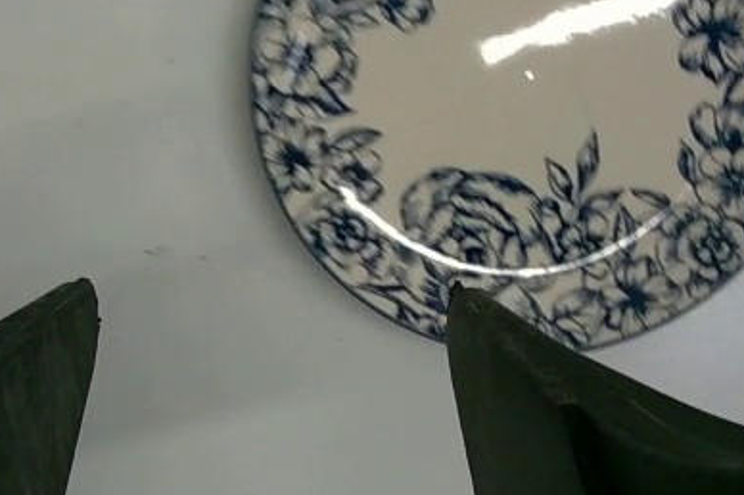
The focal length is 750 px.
Prompt: What distance is the blue floral plate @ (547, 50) from the robot's fingertips? Reply in plain English.
Response: Straight-line range from the fingertips to the blue floral plate: 196 millimetres.

